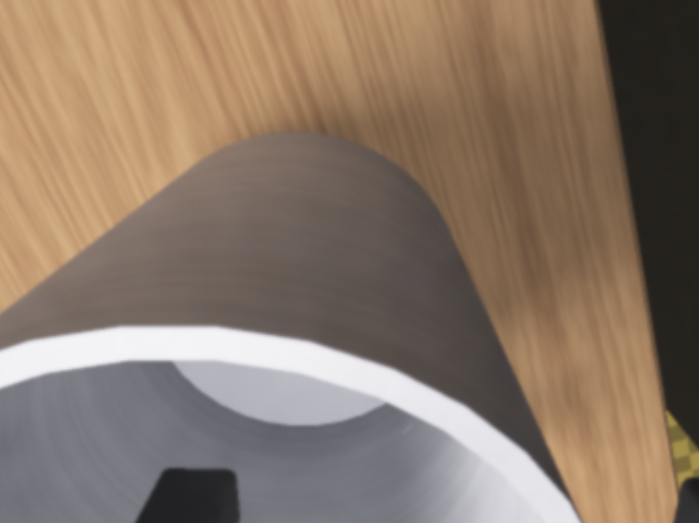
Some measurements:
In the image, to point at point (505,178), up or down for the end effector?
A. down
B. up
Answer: B
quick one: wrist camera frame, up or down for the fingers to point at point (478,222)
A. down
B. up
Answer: B
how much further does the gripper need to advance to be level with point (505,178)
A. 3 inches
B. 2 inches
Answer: A
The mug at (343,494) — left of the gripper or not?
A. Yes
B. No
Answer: A
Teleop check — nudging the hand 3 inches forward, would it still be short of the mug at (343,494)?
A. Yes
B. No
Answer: B
